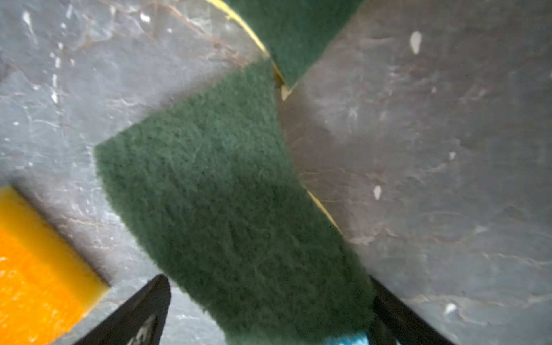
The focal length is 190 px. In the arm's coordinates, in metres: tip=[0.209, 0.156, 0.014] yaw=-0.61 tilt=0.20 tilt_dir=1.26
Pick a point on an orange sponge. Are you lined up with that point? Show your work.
Orange sponge: pixel (52, 288)
Going straight down, the gripper lands at: (262, 269)
Offset right in the image ≈ -0.096 m
Offset up in the image ≈ 0.003 m
Image right, in the arm's axes = (cos(yaw), sin(yaw)) = (cos(-0.61), sin(-0.61)) = (0.820, -0.573)
Image up, in the arm's axes = (-sin(yaw), cos(yaw)) = (0.573, 0.820)
Move = offset right × image right + offset up × image up = -0.096 × (0.820, -0.573) + 0.003 × (0.573, 0.820) = (-0.077, 0.057) m
New position = tip + move = (0.209, 0.156) + (-0.077, 0.057) = (0.132, 0.213) m
Length of the move = √((-0.077)² + 0.057²) = 0.096 m
Lined up (within 0.02 m)? 0.096 ≥ 0.02, so no
